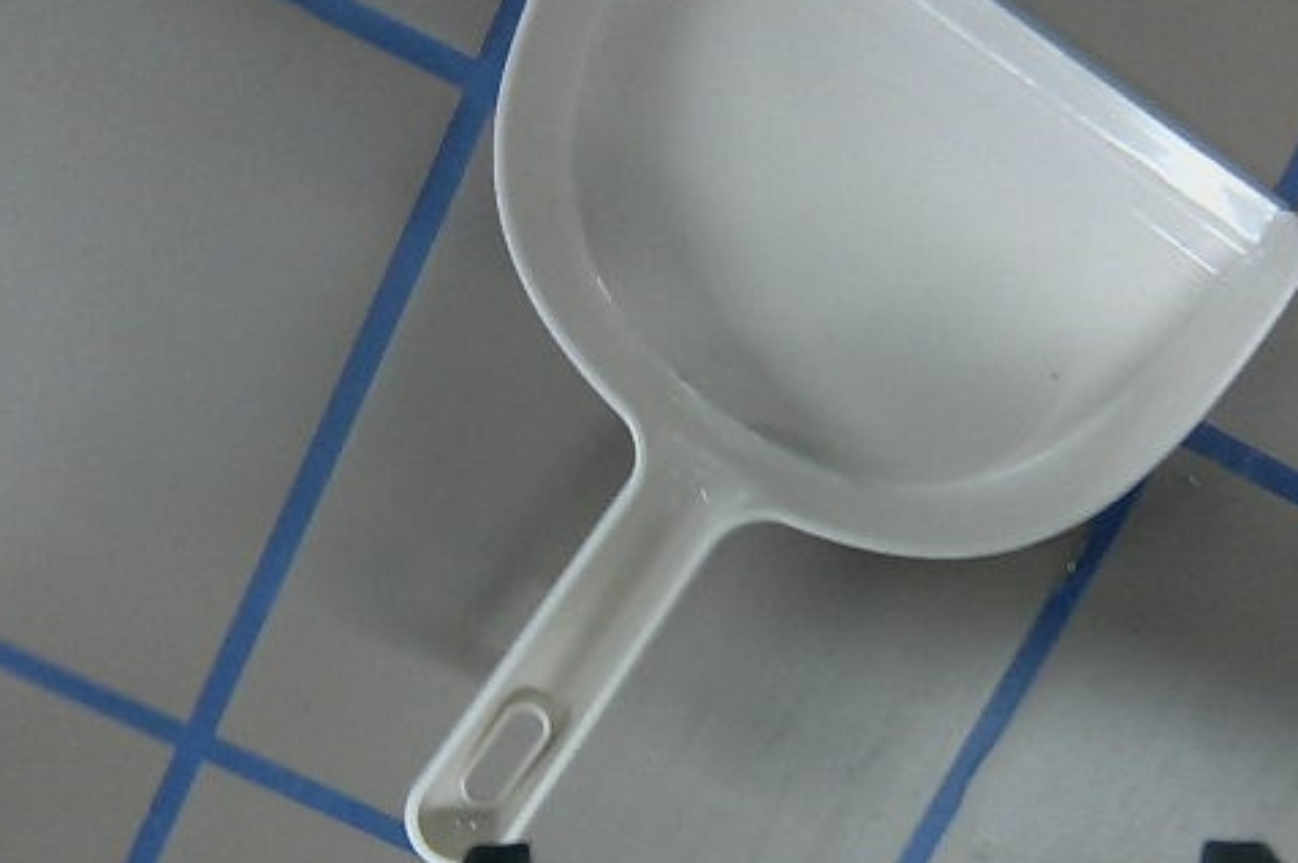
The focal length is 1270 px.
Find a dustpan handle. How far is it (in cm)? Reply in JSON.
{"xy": [552, 682], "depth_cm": 35.0}
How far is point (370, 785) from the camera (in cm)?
36.5
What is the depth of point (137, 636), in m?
0.359
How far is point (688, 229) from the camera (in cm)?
33.5
